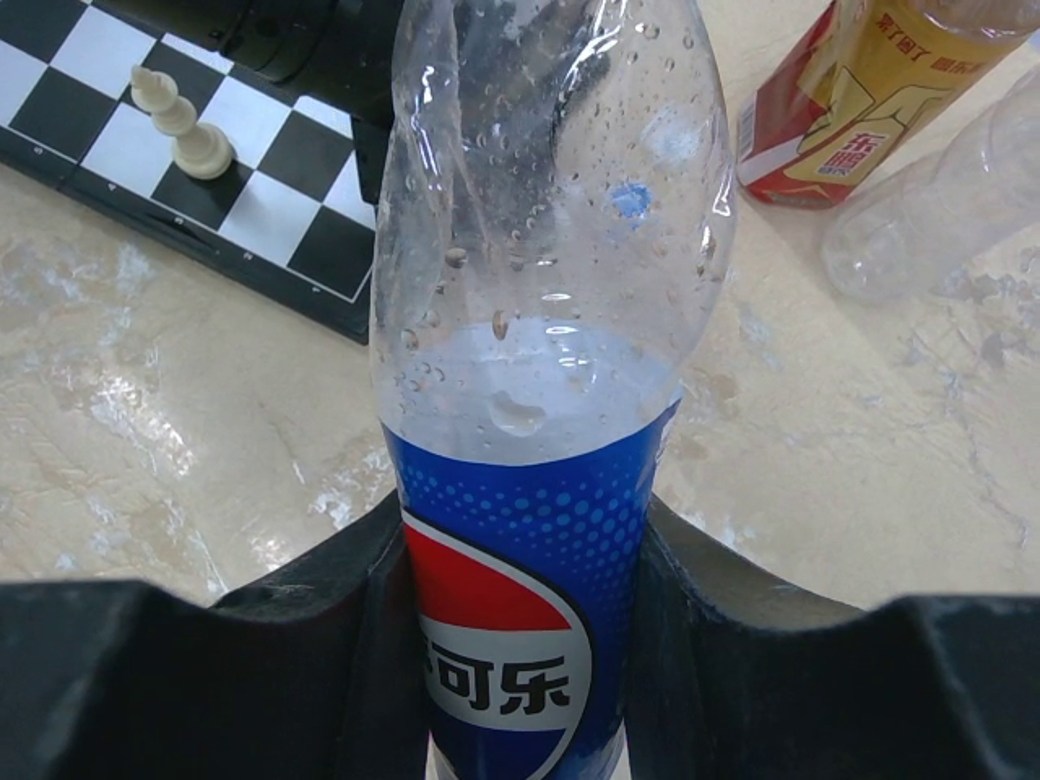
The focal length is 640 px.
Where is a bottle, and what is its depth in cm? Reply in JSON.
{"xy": [554, 236], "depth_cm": 8.2}
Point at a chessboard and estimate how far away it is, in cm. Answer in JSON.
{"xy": [283, 223], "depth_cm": 30.0}
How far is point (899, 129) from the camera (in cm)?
26.2
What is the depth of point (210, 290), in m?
0.313
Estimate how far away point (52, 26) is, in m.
0.299
